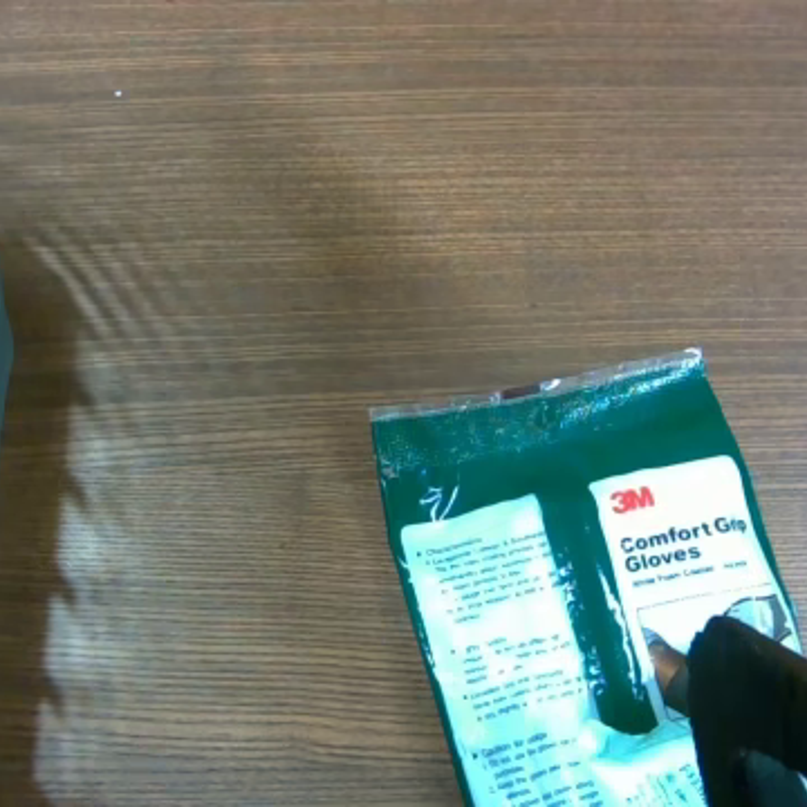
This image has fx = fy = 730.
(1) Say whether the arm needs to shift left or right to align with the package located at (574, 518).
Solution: right
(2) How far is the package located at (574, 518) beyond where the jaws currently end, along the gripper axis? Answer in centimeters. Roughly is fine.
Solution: 15
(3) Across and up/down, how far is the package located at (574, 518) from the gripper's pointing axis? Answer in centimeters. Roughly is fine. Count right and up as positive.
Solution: [9, -8]
